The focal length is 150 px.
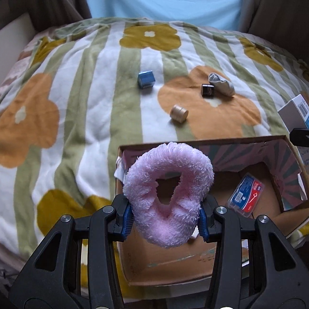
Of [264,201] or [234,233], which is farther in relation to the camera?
[264,201]

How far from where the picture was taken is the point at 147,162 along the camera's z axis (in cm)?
9.7

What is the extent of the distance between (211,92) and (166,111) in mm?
139

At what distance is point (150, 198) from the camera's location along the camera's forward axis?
0.099m

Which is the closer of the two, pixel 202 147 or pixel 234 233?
pixel 234 233

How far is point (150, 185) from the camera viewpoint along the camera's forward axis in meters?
0.099

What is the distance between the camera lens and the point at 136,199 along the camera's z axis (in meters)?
0.095

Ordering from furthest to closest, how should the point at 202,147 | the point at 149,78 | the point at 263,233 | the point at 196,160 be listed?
the point at 149,78
the point at 202,147
the point at 196,160
the point at 263,233

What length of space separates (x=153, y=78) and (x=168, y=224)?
0.342m

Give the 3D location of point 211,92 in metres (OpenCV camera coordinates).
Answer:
(0.146, -0.164, 0.339)

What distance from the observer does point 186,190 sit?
0.318ft

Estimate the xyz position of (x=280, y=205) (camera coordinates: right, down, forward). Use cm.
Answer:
(28.6, 11.8, 22.5)

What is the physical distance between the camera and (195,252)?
200 millimetres

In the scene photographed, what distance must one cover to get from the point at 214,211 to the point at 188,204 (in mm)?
18

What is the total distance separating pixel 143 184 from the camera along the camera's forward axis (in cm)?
9.7

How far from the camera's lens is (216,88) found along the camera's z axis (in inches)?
13.31

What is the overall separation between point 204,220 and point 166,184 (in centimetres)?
18.5
